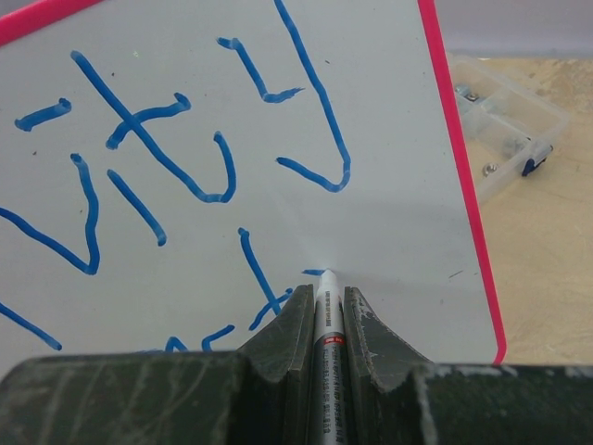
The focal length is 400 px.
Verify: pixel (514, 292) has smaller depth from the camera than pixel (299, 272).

No

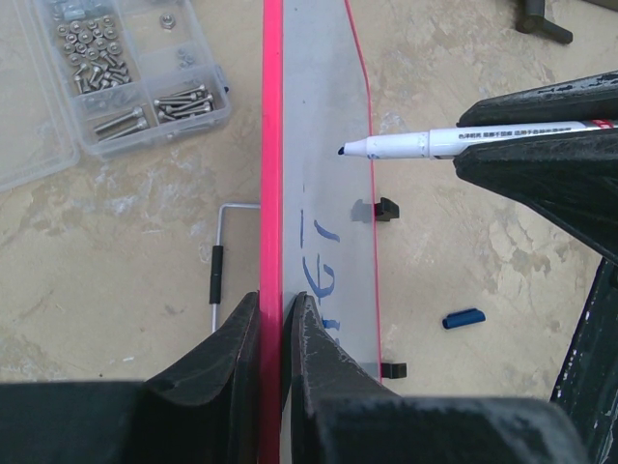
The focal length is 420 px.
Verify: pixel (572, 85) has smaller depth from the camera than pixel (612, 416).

Yes

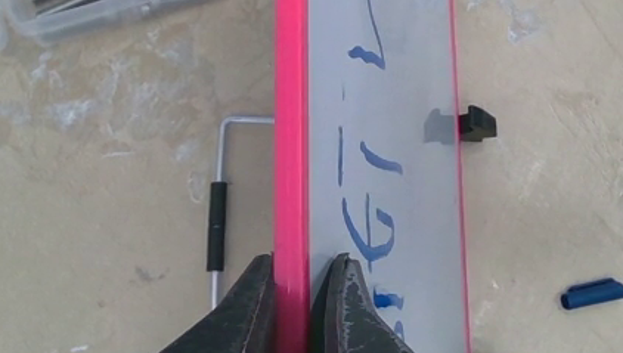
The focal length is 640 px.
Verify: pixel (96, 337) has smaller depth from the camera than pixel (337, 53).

No

